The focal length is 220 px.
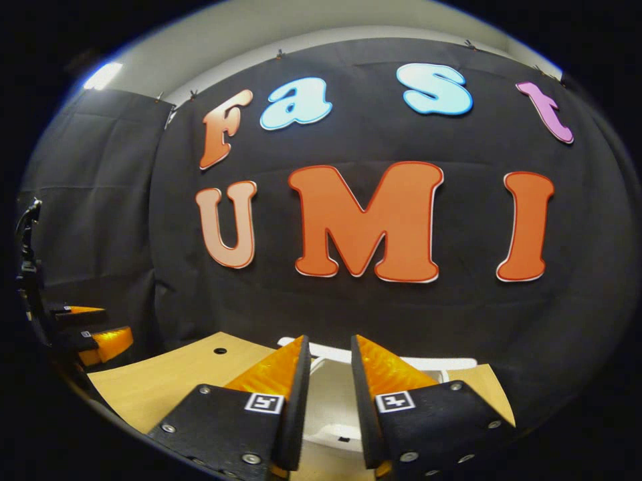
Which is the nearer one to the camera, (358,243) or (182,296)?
(358,243)

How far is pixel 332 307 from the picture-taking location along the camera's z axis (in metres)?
0.513

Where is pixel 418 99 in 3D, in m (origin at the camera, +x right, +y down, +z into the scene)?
(0.248, -0.418, 0.392)

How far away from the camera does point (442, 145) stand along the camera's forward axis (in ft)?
1.260

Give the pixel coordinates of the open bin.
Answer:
[332,421]

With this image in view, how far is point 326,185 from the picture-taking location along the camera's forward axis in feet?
1.583

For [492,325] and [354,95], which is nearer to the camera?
[492,325]

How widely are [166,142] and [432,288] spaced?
114.2cm

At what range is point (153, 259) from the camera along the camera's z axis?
24.50 inches

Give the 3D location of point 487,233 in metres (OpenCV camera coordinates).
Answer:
(0.359, -0.020, 0.361)

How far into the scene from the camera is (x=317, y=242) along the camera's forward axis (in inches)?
19.72

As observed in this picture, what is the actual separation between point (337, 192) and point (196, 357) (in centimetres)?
75.0

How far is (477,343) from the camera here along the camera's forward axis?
0.380m

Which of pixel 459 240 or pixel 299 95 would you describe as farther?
pixel 299 95

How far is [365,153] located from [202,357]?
86.6 centimetres

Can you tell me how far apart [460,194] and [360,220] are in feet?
0.772

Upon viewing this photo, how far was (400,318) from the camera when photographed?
452mm

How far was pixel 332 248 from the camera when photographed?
0.491 m
